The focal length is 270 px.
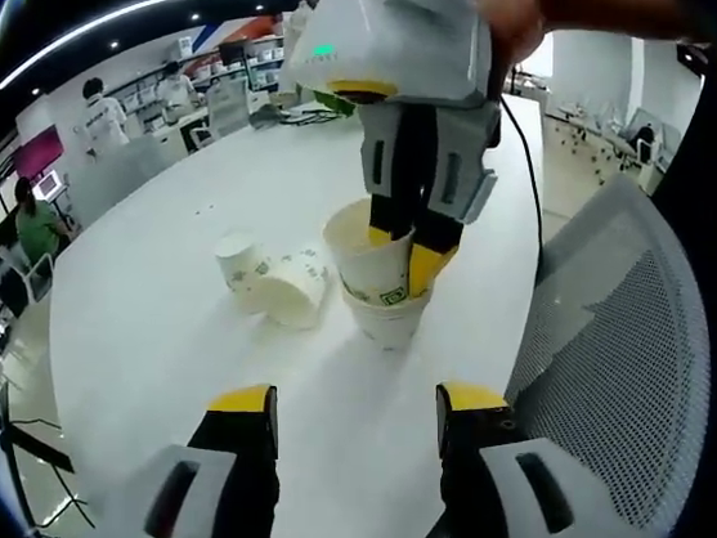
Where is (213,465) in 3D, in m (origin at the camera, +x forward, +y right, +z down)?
(0.050, -0.038, 0.052)

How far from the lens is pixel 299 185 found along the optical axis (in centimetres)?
53.2

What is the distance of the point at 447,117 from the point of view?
11.9 cm

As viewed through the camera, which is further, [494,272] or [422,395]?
[494,272]

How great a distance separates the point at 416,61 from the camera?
76 millimetres

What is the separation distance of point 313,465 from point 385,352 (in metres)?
0.131

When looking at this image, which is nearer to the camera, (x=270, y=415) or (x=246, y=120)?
(x=270, y=415)

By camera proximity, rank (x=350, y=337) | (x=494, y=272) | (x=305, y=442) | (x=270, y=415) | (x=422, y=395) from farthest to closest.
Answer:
(x=494, y=272) > (x=350, y=337) > (x=422, y=395) > (x=305, y=442) > (x=270, y=415)

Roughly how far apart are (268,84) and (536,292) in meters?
5.732

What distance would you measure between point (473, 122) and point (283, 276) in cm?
20.9

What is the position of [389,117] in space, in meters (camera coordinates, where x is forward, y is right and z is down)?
(0.143, 0.019, -0.089)

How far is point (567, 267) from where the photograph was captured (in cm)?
29.2

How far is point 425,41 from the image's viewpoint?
0.072 metres

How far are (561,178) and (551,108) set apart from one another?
2.752 metres

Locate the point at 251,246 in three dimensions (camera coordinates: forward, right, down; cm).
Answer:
(27.3, -11.3, -2.3)

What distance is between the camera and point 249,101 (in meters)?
1.996

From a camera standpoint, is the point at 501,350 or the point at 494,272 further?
the point at 494,272

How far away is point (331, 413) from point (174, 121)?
3.521 m

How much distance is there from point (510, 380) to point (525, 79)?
137.97 inches

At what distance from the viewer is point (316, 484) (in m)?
0.174

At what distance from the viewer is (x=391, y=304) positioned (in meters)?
0.197

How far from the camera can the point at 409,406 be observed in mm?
220

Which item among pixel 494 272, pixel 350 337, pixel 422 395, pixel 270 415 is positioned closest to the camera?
pixel 270 415
